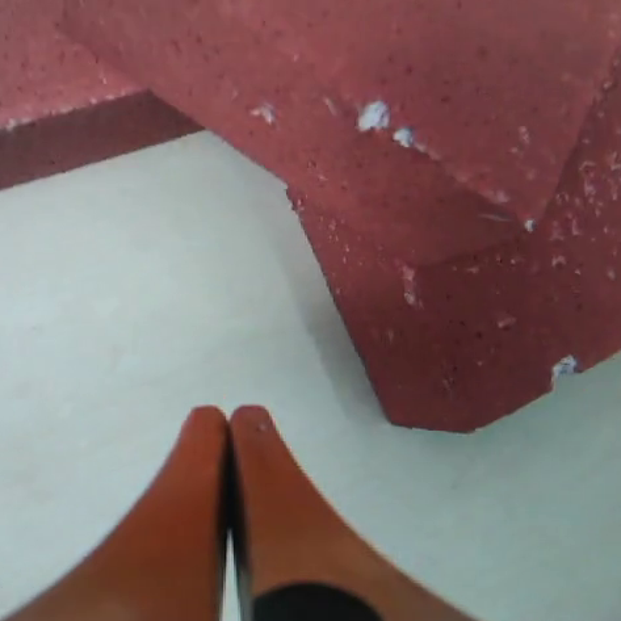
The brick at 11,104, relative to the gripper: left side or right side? Left.
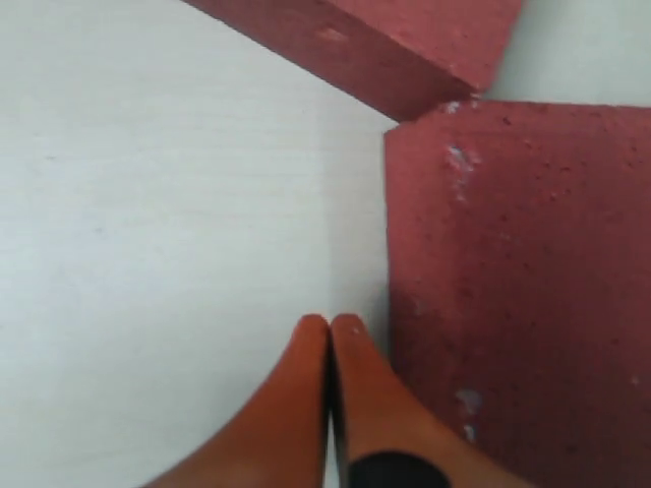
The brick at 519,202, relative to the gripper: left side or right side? Right.
